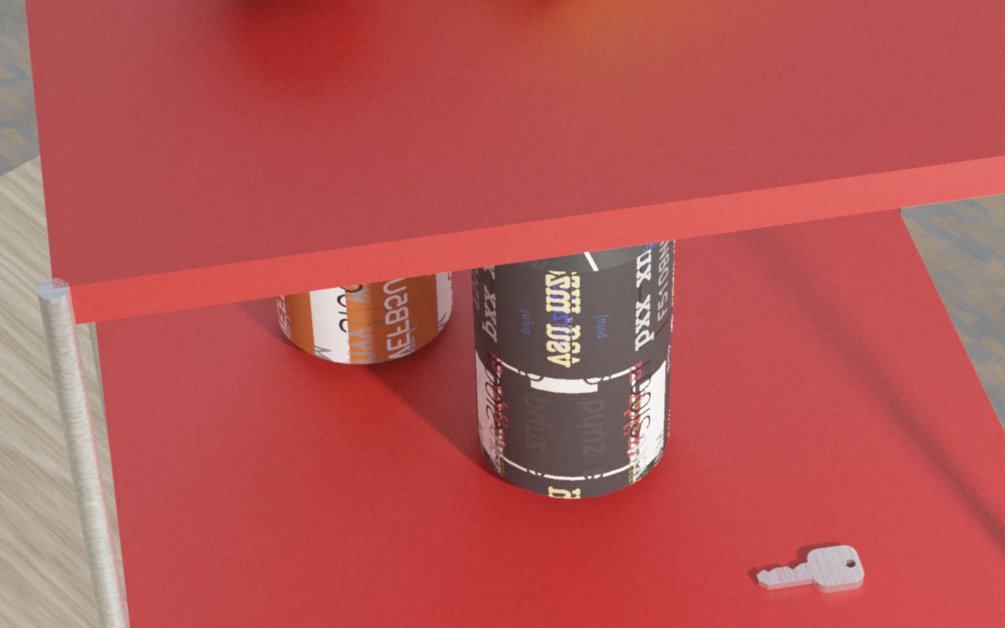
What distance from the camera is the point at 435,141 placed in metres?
0.745

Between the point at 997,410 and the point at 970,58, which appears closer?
the point at 970,58

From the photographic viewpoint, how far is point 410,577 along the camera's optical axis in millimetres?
962

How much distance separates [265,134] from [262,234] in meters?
0.044

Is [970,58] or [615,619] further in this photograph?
[615,619]

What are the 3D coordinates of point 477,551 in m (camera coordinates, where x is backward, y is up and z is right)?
(-0.970, -0.088, -0.009)

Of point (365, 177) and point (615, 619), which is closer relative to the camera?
point (365, 177)

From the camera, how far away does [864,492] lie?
0.989 metres

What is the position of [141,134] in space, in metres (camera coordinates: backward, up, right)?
(-0.750, 0.051, -0.103)

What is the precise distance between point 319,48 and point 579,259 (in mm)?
162

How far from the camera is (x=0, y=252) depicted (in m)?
1.514

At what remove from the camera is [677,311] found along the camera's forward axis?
1.067m

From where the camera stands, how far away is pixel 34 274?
1499 mm

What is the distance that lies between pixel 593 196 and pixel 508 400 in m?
0.244

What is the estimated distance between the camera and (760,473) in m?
0.997

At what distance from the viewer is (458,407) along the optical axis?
102.7 centimetres

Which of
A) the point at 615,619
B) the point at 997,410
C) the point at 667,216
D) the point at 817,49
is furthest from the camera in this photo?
the point at 997,410

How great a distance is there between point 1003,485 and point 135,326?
0.352 metres

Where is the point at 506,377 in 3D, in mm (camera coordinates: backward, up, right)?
(-953, -23, 1)

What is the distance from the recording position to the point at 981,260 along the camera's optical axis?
8.240 ft

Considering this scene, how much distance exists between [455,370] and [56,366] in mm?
344

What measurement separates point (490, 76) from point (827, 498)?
0.289 metres

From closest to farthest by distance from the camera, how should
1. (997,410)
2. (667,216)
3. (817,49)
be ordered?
(667,216)
(817,49)
(997,410)
